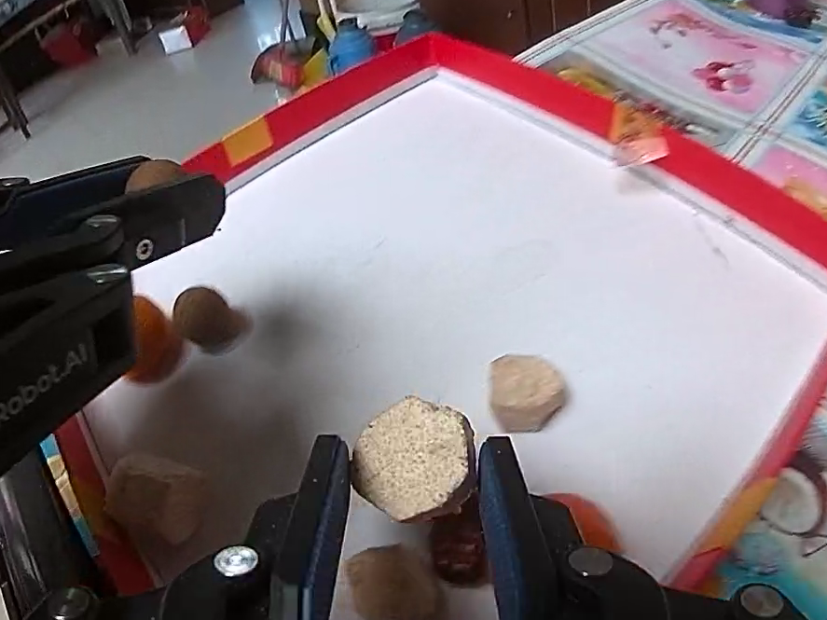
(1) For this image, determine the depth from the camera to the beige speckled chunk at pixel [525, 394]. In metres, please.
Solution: 0.165 m
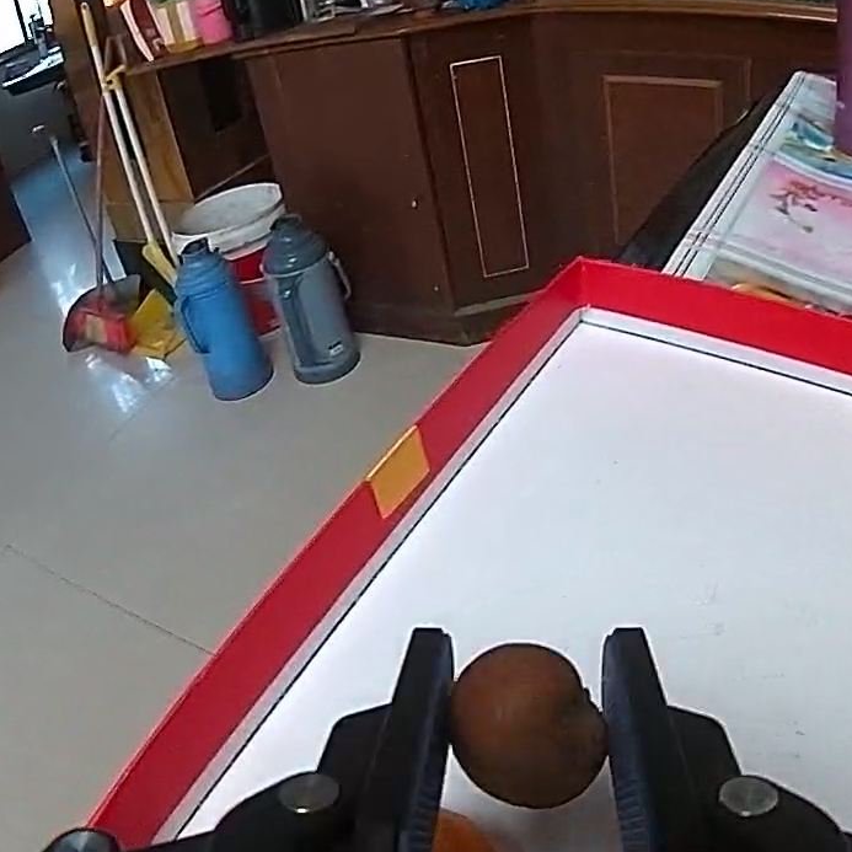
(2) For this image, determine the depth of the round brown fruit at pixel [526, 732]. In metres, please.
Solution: 0.103 m
